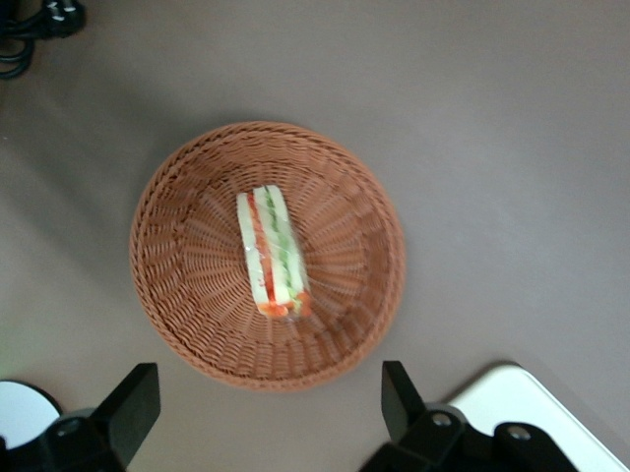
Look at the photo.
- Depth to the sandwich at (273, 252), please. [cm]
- I'd say 35 centimeters.
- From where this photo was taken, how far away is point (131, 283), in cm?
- It's about 48 centimeters away.
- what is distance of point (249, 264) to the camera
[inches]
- Close to 14 inches.
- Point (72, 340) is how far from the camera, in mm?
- The depth is 502 millimeters.
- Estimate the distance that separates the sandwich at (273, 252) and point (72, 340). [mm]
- Looks like 344 millimeters.
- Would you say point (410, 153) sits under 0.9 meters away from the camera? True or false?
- True
